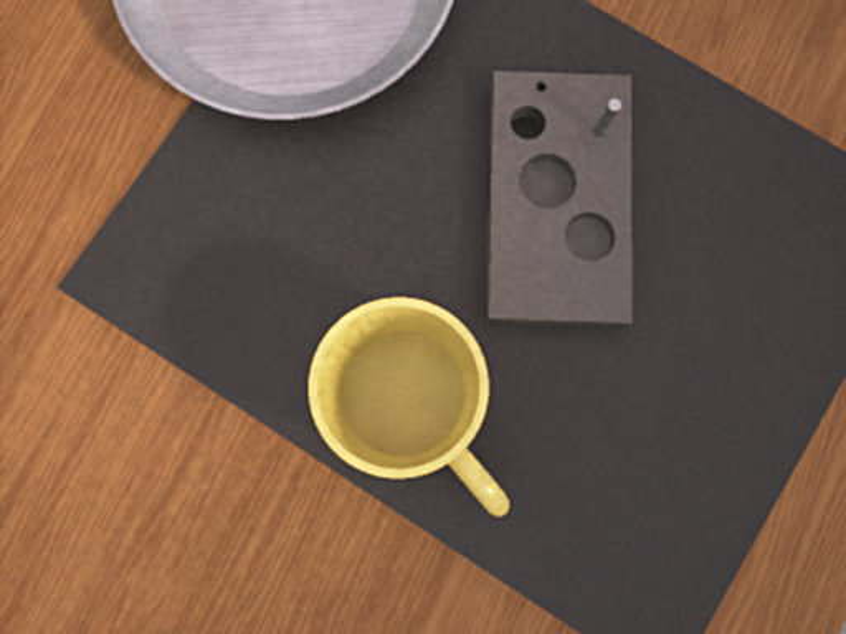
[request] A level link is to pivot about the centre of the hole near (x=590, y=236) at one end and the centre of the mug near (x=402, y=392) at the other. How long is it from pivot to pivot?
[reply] 4.7 in.
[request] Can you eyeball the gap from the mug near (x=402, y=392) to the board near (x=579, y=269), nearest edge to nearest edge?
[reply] 0.8 in.
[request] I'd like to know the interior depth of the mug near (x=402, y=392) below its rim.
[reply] 2.3 in.
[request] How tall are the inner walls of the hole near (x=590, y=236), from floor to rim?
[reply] 0.3 in.
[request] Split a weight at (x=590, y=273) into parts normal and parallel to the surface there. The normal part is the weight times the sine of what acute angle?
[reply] 90°.
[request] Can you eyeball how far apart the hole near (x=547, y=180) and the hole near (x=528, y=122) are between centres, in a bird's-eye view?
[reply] 1.3 in.
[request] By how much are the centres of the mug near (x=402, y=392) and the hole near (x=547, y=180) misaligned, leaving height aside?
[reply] 5.0 in.
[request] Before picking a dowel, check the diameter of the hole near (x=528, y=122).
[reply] 0.7 in.
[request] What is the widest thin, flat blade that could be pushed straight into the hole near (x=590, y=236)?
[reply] 1.0 in.
